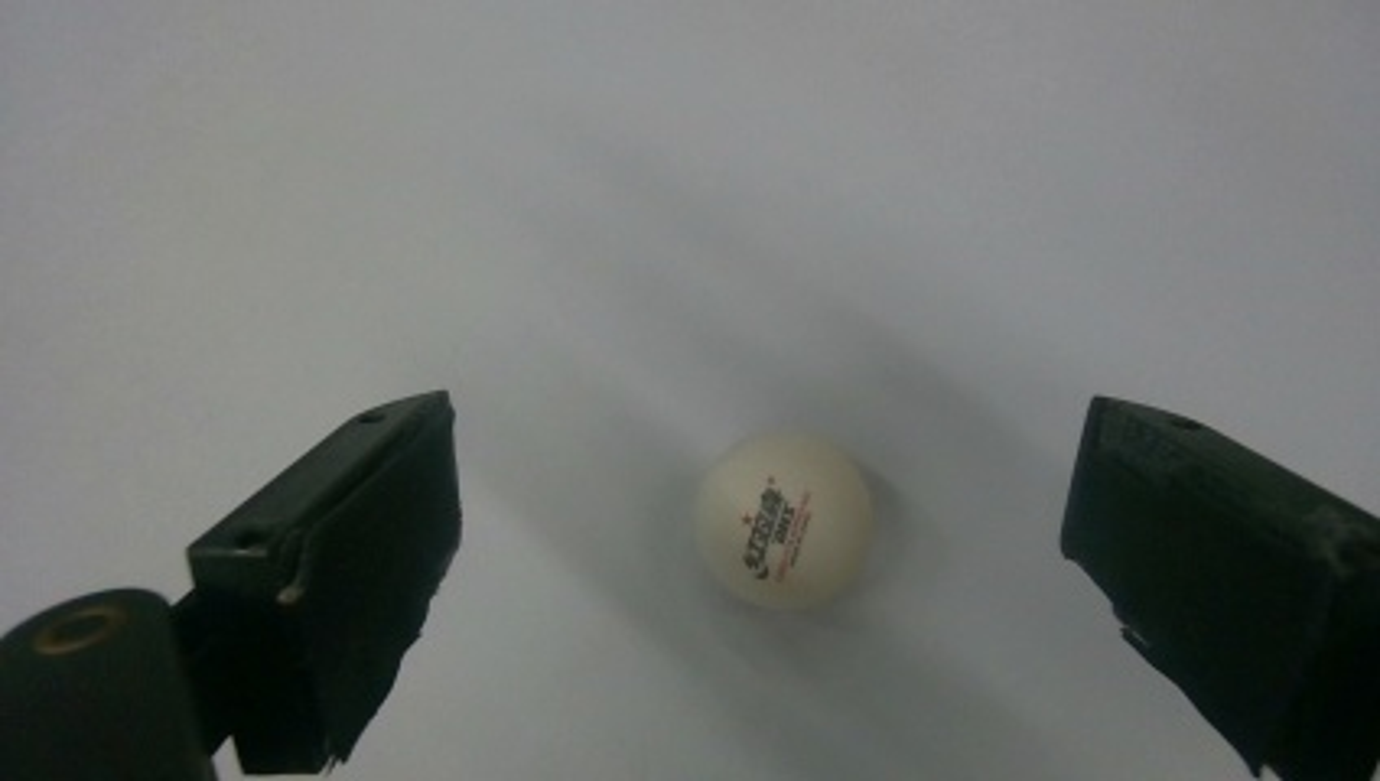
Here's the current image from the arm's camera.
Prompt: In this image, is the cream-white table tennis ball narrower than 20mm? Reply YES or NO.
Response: NO.

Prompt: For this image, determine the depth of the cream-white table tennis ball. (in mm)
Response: 145mm.

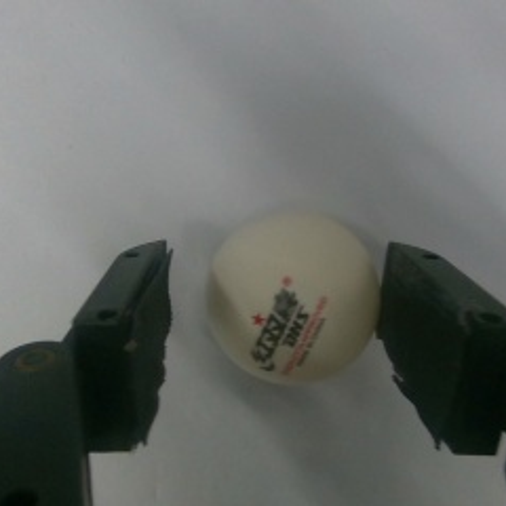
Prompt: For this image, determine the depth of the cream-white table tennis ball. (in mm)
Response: 87mm.

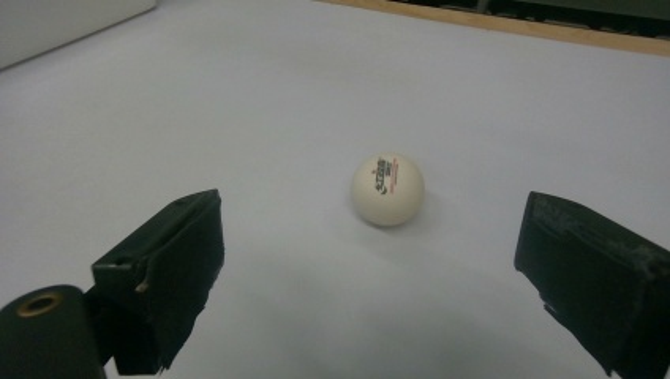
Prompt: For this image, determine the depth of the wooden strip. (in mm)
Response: 374mm.

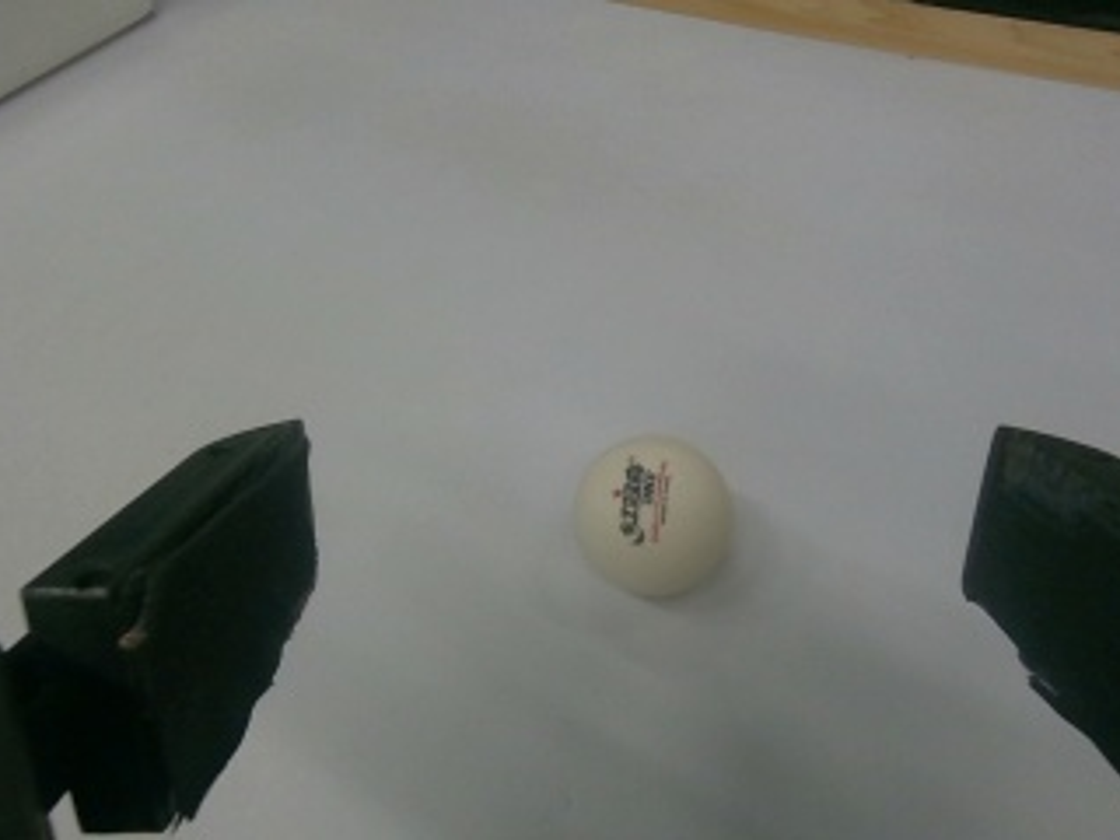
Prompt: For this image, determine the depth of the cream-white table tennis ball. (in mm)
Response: 177mm.

